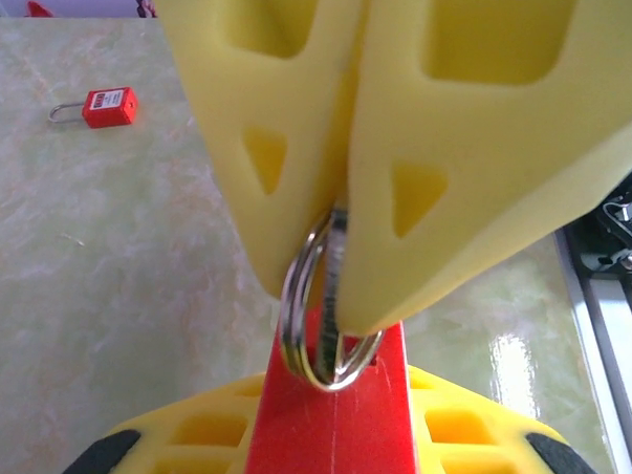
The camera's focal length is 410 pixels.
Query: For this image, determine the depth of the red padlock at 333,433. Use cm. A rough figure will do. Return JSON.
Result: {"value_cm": 5}
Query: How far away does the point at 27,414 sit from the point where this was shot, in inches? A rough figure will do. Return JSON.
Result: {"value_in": 11}
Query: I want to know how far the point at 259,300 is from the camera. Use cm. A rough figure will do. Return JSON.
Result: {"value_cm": 31}
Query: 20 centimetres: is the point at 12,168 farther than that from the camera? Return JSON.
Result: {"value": true}
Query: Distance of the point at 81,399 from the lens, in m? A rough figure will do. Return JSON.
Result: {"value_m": 0.28}
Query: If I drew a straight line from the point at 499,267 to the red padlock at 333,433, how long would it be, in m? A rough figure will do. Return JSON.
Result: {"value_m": 0.29}
